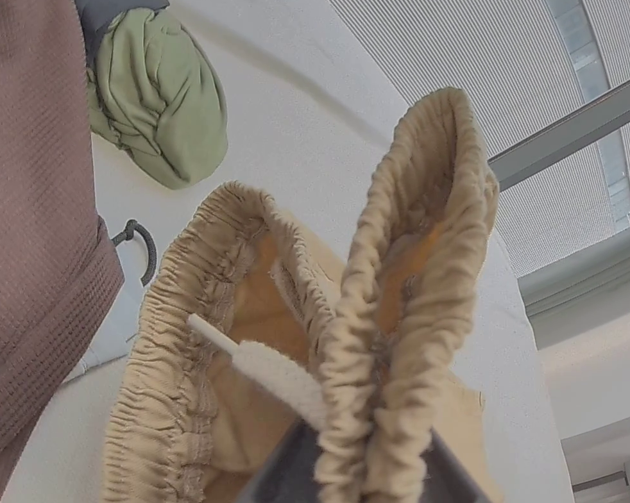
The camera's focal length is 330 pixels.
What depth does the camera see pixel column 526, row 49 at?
99 cm
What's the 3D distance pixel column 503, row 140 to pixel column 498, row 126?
8 cm
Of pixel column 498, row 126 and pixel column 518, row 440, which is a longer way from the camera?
Pixel column 498, row 126
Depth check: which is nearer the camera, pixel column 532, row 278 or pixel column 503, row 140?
Pixel column 503, row 140
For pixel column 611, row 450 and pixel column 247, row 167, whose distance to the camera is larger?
Pixel column 611, row 450
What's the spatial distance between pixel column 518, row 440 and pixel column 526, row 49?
132 cm
